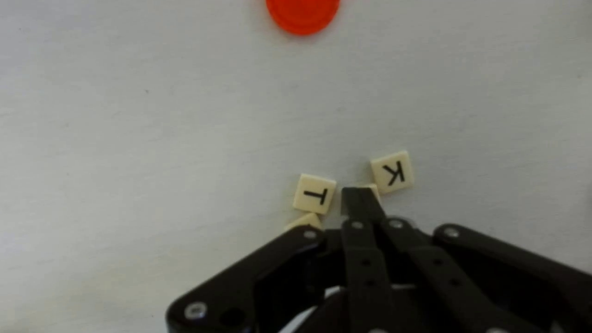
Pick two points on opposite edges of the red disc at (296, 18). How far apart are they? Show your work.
Actual size: about 2.8 cm
Edge pixels: (271, 18), (334, 18)
Apparent size = 334 - 271 = 63 px
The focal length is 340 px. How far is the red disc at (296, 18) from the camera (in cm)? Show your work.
Depth = focal length * actual size / apparent size = 340 * 2.8 / 63 = 15.1 cm
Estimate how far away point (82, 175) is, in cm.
16.9
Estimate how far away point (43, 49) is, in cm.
15.0
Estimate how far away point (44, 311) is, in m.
0.192
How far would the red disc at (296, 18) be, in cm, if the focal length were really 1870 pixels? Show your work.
Depth = focal length * actual size / apparent size = 1870 * 2.8 / 63 = 83.1 cm
